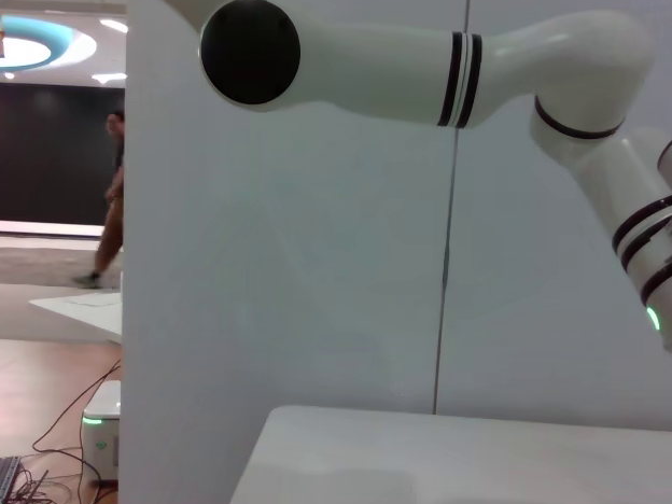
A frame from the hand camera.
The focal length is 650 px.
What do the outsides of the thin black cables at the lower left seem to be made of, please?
Plastic or rubber
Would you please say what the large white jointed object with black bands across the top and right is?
A robot arm
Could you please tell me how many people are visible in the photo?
One person
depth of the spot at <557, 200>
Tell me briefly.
Approximately 73.1 centimetres.
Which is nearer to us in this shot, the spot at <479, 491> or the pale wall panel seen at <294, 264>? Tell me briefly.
The spot at <479, 491> is nearer.
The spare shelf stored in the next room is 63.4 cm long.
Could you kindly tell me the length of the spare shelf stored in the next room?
The spare shelf is 63.4 cm long.
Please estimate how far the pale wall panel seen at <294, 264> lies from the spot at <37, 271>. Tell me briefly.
They're about 348.0 centimetres apart.
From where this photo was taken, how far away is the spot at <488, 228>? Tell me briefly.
73.6 centimetres, roughly.
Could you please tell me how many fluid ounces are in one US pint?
There are 16 US fluid ounces in one US pint.
